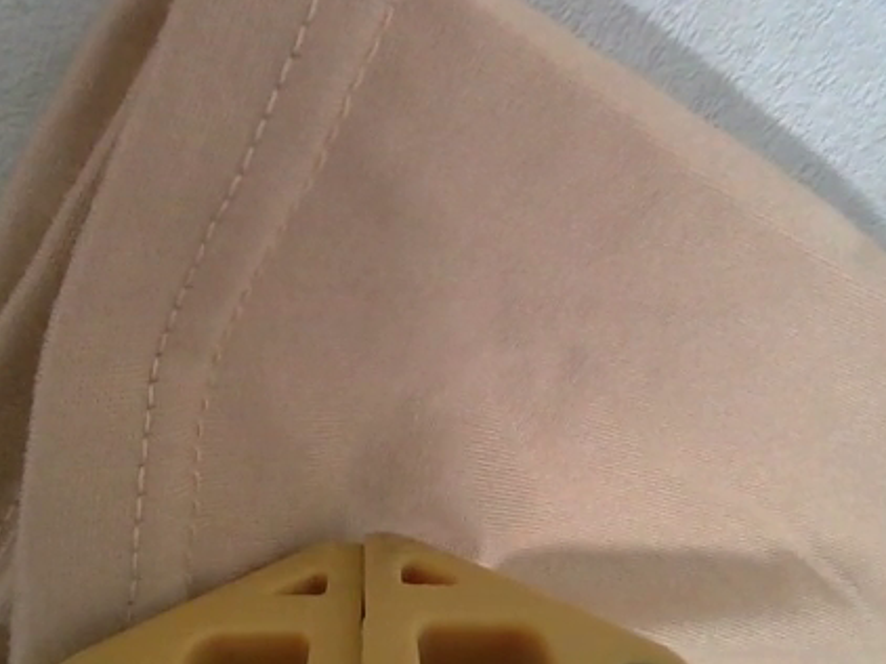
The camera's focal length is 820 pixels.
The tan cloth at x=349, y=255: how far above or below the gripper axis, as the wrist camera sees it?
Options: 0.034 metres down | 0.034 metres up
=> 0.034 metres up
